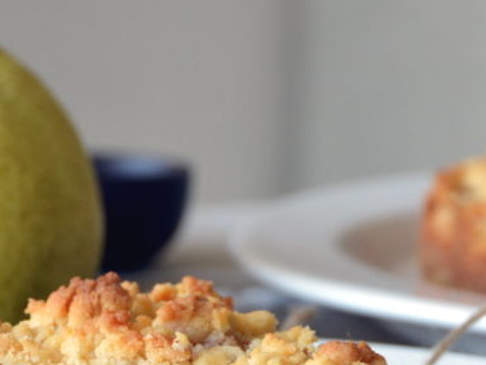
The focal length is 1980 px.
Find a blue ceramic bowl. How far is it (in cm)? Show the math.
Pixel: (138, 206)
Edge pixels: (128, 271), (147, 154)
Size in the image = √((147 - 128)² + (271 - 154)²) = 119 px
Real size ≈ 3.8 cm
Depth = focal length · real size / size in the image = 1980 · 3.8 / 119 = 63.2 cm
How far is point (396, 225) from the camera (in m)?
0.692
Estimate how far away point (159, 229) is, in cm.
63.6
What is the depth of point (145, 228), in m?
0.631
